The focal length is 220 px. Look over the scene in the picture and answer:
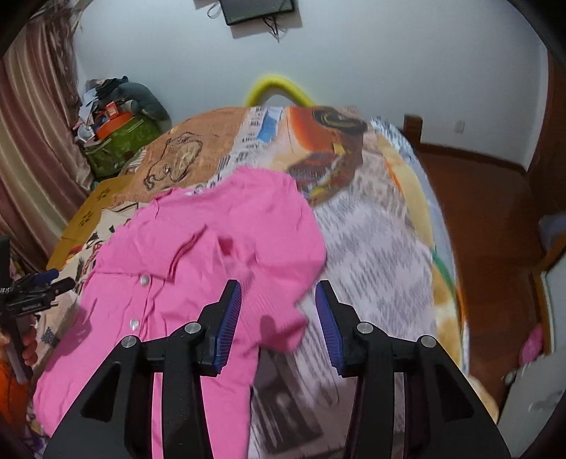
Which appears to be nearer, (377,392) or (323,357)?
(377,392)

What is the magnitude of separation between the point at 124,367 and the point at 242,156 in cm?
41.7

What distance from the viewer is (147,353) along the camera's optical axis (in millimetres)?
62

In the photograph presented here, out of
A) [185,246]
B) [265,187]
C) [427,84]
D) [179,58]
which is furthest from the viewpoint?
[179,58]

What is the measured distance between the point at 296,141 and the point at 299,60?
3.107 ft

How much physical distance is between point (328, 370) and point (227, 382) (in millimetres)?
92

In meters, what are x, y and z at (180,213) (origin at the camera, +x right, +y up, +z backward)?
(-0.154, 0.033, -0.329)

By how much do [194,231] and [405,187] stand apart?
1.162 ft

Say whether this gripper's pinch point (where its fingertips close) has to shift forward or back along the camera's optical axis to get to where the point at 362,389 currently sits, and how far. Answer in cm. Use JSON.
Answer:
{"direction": "back", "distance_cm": 8.2}

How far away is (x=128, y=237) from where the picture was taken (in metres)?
0.322

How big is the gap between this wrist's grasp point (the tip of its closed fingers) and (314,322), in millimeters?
70

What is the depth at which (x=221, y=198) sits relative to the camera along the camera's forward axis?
32.5 centimetres

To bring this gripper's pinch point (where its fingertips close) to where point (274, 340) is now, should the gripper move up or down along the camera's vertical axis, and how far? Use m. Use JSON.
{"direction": "down", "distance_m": 0.056}

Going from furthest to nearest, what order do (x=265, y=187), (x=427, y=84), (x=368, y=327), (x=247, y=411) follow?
(x=427, y=84)
(x=265, y=187)
(x=247, y=411)
(x=368, y=327)

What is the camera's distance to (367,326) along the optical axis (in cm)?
7.4

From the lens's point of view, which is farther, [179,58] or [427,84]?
[179,58]

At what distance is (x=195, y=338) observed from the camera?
6.8cm

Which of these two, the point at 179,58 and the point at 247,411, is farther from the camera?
the point at 179,58

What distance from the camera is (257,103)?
1261 mm

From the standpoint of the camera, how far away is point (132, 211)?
1.695ft

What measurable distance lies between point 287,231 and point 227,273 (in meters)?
0.084

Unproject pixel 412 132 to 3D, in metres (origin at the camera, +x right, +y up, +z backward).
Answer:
(0.489, 0.365, -0.608)

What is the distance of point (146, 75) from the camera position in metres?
1.112

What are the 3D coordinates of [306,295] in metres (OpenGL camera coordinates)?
(0.028, -0.056, -0.194)

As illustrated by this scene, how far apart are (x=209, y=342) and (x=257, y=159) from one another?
0.353 m

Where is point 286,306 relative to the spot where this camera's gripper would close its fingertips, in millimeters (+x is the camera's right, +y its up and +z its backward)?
(8, -28, -57)

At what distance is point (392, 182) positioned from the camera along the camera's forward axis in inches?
12.87
